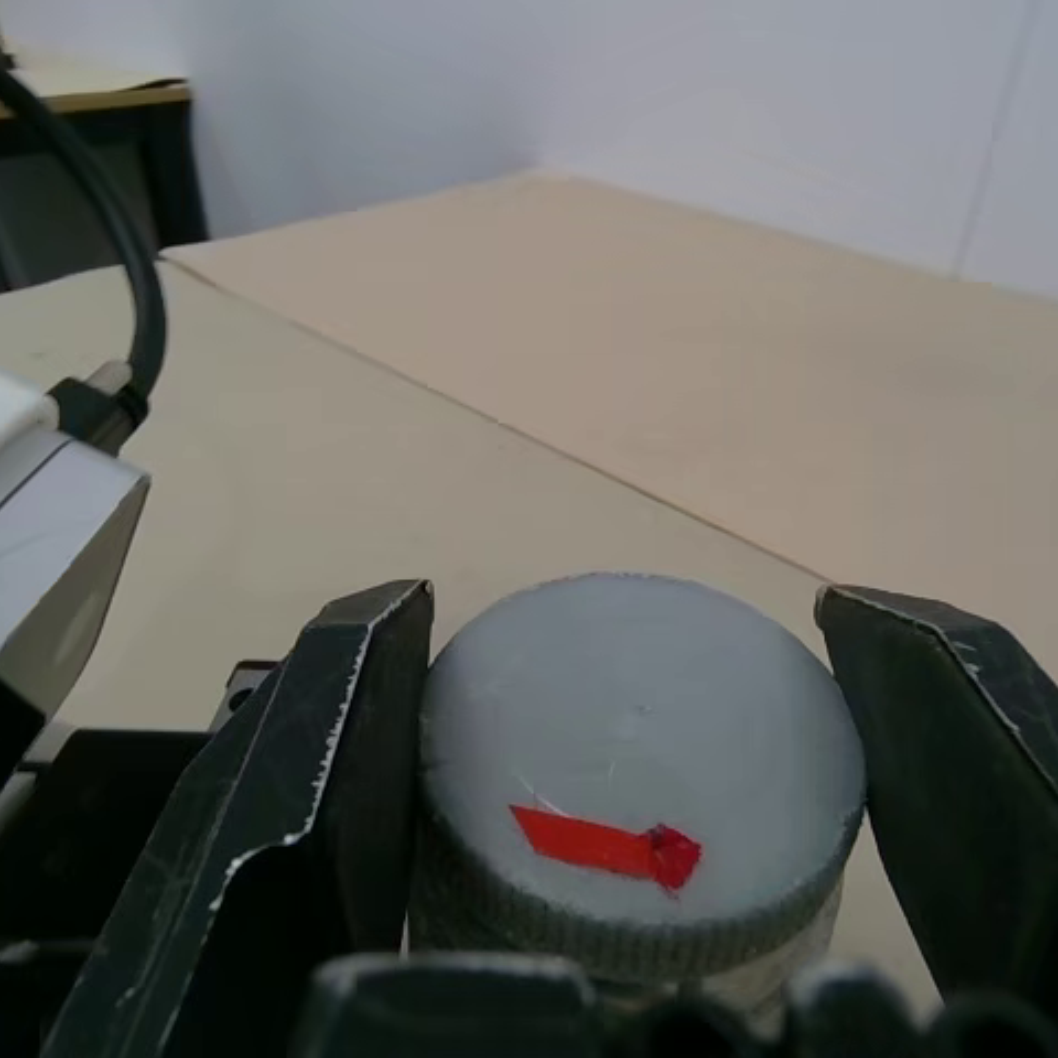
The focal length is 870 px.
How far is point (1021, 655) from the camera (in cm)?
7.2
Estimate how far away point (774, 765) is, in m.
0.08
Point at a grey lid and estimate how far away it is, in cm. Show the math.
Location: (620, 699)
Edge pixels: (424, 775), (862, 775)
Apparent size = 862 - 424 = 438 px
True size: about 4.2 cm
Depth = focal length * true size / apparent size = 870 * 4.2 / 438 = 8.3 cm
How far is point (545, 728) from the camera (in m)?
0.09
